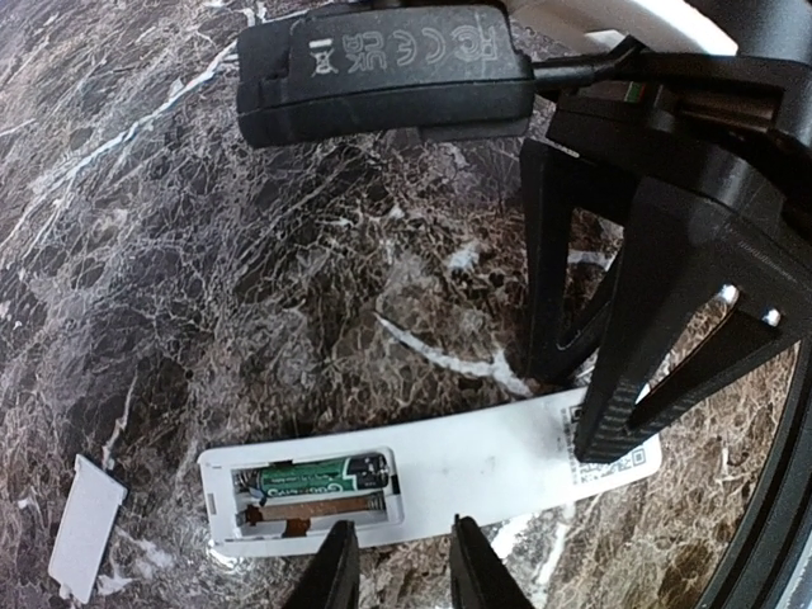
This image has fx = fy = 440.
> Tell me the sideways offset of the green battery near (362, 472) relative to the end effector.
left by 1.2 cm
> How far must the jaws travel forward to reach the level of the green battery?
2.7 cm
